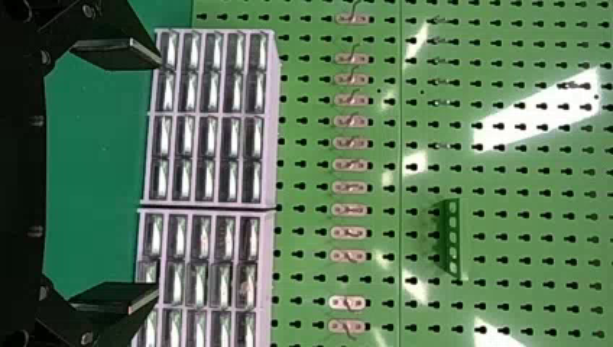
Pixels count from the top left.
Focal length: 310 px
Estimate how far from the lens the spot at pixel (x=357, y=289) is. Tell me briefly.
It's about 0.659 m away.
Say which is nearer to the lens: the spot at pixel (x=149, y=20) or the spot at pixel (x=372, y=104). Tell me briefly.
The spot at pixel (x=149, y=20) is nearer.
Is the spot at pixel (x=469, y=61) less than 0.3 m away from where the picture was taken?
No
